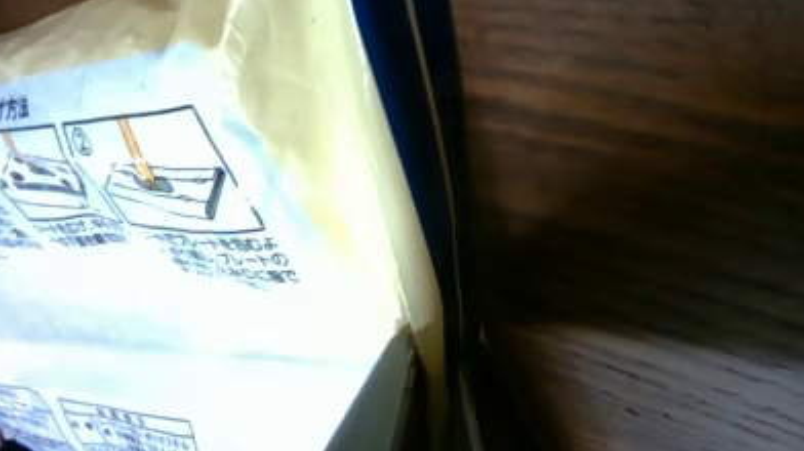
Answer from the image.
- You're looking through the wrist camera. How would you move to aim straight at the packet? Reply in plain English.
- 46 millimeters left and 21 millimeters up, then it's aligned.
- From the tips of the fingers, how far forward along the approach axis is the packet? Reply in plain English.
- 17 millimeters along the approach axis.
